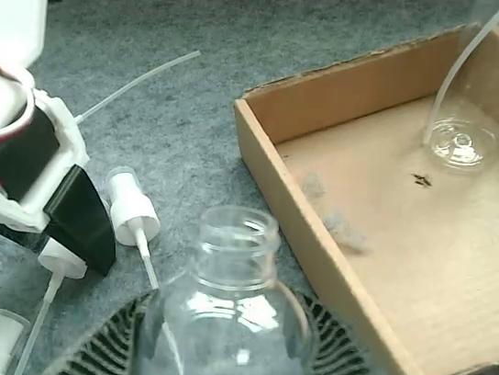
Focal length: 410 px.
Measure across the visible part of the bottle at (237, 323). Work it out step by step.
Real span ≈ 4.1 cm
Opposite edges: (142, 323), (308, 323)
Apparent span = 308 - 142 = 166 px
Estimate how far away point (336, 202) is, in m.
0.219
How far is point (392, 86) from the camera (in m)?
0.245
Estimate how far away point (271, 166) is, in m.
0.190
